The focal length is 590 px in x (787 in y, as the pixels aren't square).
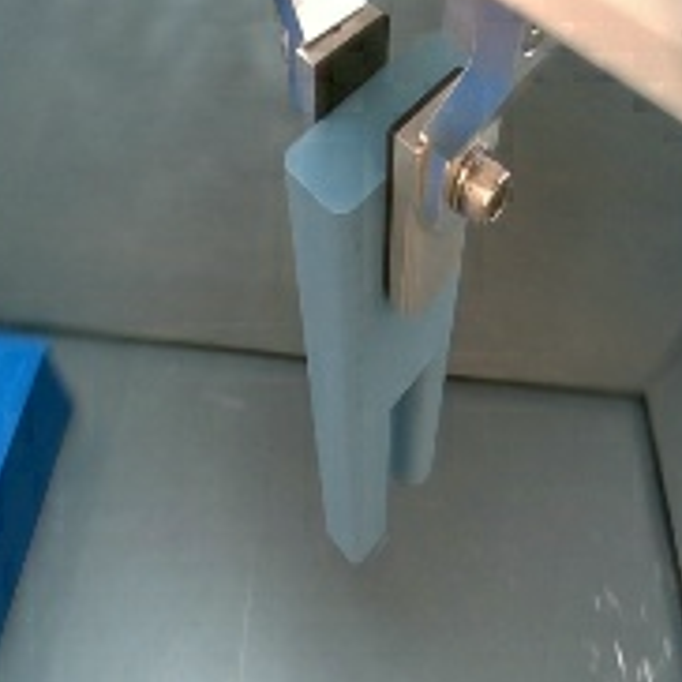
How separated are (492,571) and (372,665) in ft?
0.268

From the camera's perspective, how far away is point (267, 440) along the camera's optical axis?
36.9 centimetres

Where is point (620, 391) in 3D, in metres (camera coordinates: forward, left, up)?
(0.389, -0.188, -0.026)

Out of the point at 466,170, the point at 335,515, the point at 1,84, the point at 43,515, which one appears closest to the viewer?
the point at 466,170

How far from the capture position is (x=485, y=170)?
0.383 feet

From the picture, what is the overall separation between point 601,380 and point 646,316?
42 millimetres

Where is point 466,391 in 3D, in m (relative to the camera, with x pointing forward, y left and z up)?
(0.392, -0.084, -0.026)

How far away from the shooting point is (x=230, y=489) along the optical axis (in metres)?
0.353

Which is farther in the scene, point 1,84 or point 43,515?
point 1,84

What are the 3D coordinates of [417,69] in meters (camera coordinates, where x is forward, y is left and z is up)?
(0.142, -0.019, 0.050)

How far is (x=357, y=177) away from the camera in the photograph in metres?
0.131

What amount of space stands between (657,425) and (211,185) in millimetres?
309

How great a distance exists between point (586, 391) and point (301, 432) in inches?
7.60

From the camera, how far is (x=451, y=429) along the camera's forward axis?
37.8 centimetres

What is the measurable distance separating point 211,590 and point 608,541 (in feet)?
0.774

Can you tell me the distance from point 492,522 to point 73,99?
1.064 feet

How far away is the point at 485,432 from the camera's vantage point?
0.378m

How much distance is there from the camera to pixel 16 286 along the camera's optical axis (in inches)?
15.22

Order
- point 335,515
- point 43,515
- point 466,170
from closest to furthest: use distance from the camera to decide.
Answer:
point 466,170 → point 335,515 → point 43,515

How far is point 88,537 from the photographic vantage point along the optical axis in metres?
0.336

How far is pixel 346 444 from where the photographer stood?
0.185 metres
